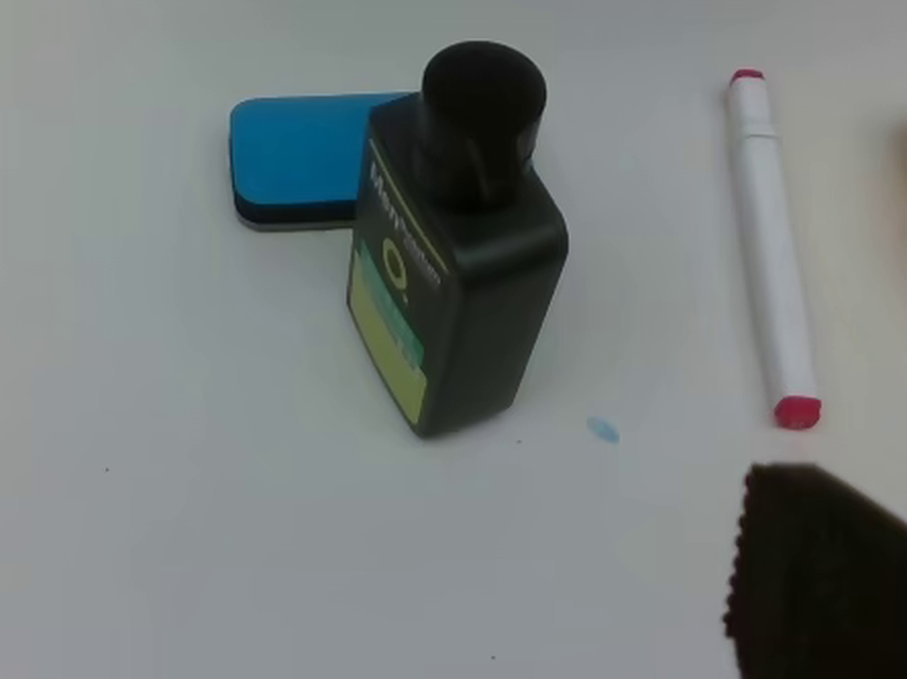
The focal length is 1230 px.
Tell me how far the end effector's fingertips are from the dark green pump bottle at pixel x=459, y=235. Reply in plain English.
Answer:
That's about 20.6 cm.
Does the marker at pixel x=757, y=162 lie closer than 71 cm to the tips of the claw? Write 1 for yes and 0 for no.
Answer:
1
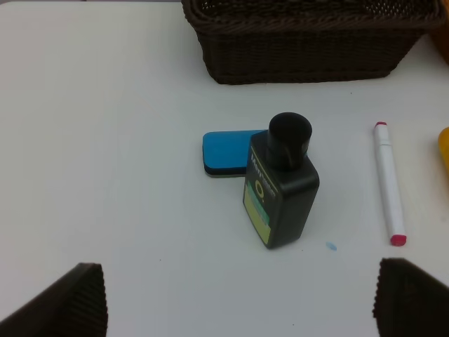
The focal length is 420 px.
Tell me how far the end effector's fingertips are from the dark green pump bottle at pixel x=283, y=179. Reply in plain English.
Answer:
That's about 20.5 cm.
Does the marker at pixel x=384, y=151 lie closer than 70 cm to the tips of the claw? Write 1 for yes and 0 for no.
Answer:
1
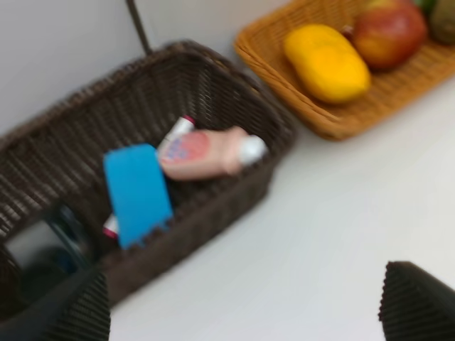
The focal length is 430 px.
Tell me how far the end effector's fingertips are from the dark olive-brown basket at pixel x=51, y=163. Reply in plain English.
Answer:
That's about 35.7 cm.
Does the pink small bottle at pixel x=201, y=154 lie closer than 40 cm to the tips of the claw? Write 1 for yes and 0 for no.
Answer:
1
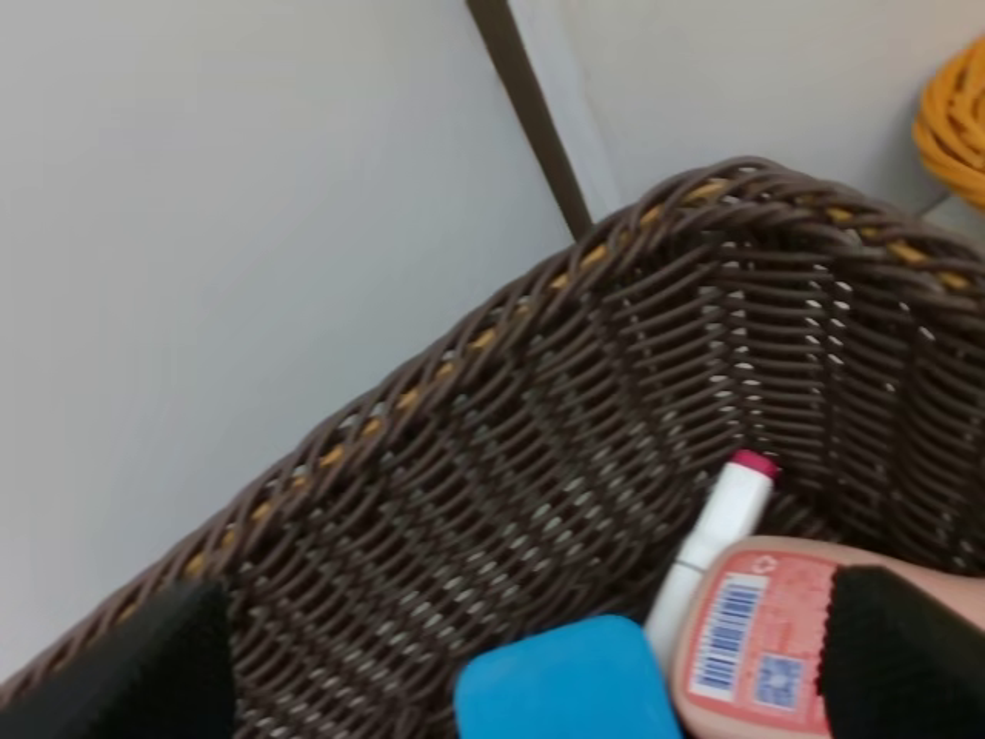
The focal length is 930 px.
Tell me how far the end effector's fingertips are from the blue rounded-rectangle eraser at pixel x=576, y=681. Reply in plain English.
Answer:
That's about 11.3 cm.
Does the dark olive-brown basket at pixel x=504, y=493 lie closer than 28 cm to the tips of the claw? Write 1 for yes and 0 for no.
Answer:
1
